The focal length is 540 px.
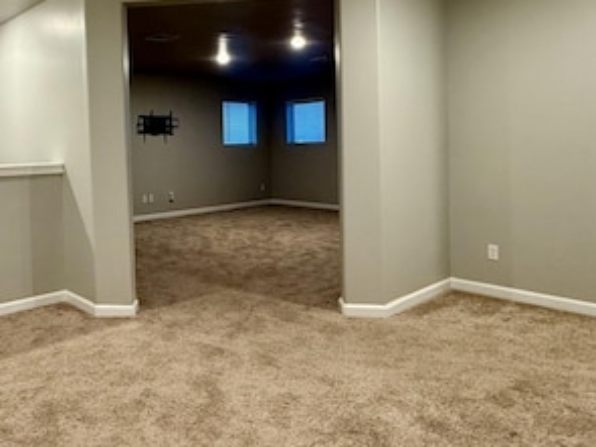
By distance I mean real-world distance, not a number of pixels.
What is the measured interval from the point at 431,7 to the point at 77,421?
354 cm

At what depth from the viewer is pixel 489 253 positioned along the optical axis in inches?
170

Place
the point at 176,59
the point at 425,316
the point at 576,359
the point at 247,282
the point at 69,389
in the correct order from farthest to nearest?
the point at 176,59, the point at 247,282, the point at 425,316, the point at 576,359, the point at 69,389

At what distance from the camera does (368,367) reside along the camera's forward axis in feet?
9.92

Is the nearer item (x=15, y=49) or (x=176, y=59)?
(x=15, y=49)

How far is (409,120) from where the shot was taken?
12.8 feet

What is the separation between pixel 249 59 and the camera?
7438 mm

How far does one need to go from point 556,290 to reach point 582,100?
1.26 metres

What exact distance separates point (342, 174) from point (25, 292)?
7.87 ft

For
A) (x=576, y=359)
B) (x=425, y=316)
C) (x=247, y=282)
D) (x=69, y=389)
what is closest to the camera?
(x=69, y=389)

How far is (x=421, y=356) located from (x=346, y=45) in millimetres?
1924

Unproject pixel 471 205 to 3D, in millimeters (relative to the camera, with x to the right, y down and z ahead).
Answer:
(1223, -171, 4337)

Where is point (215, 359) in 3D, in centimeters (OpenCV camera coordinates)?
(-48, 72, 303)

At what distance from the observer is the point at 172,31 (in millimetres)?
5391

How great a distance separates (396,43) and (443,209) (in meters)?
1.33

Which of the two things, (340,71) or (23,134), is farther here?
(23,134)

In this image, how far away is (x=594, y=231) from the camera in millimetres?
3882

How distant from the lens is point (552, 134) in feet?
12.9

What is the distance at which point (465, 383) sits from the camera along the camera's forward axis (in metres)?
2.90

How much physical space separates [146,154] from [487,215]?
5.64 m

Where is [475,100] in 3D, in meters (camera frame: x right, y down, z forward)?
(1.25, -0.93, 4.20)

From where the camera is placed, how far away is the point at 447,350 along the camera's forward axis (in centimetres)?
330

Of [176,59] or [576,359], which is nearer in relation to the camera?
[576,359]
